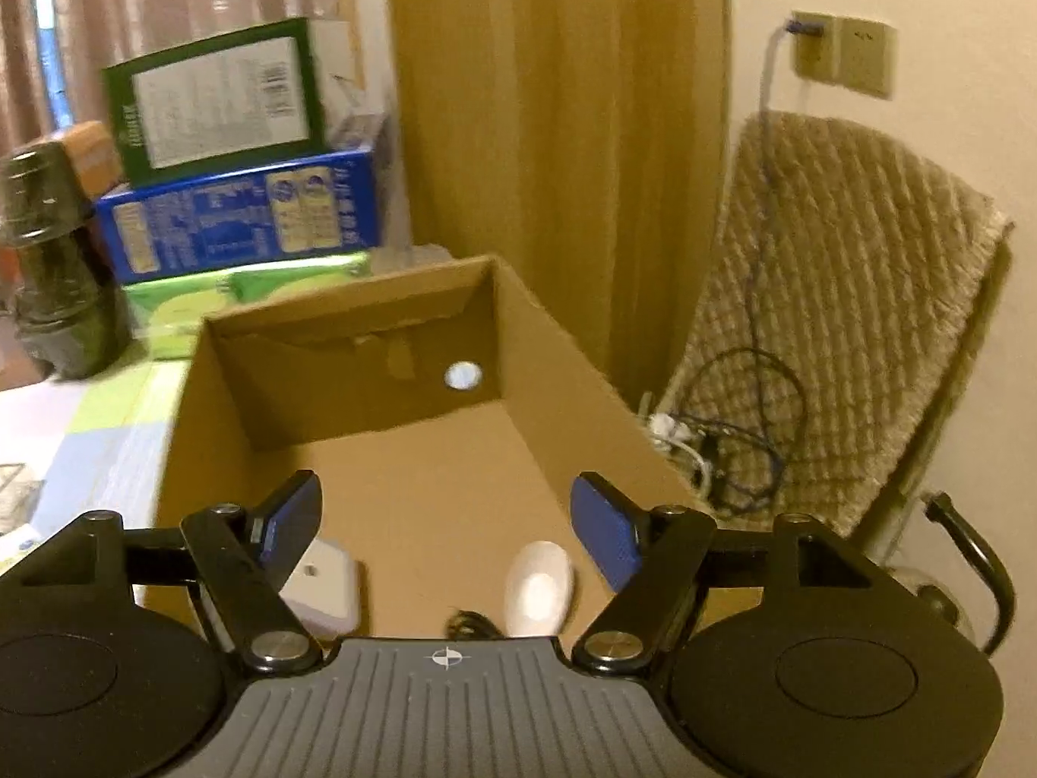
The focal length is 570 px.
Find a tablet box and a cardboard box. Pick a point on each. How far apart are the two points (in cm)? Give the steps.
Tablet box: at (314, 205), depth ~ 48.0 cm
Cardboard box: at (441, 479), depth ~ 39.7 cm
Gap across the image ~ 24.4 cm
Depth gap = 48.0 - 39.7 = 8.3 cm
Straight-line distance = sqrt(gap across the image**2 + depth gap**2) = sqrt(24.4**2 + 8.3**2) = 25.8 cm
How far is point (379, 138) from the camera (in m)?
0.535
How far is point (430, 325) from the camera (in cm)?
40.8
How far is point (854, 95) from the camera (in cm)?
49.3
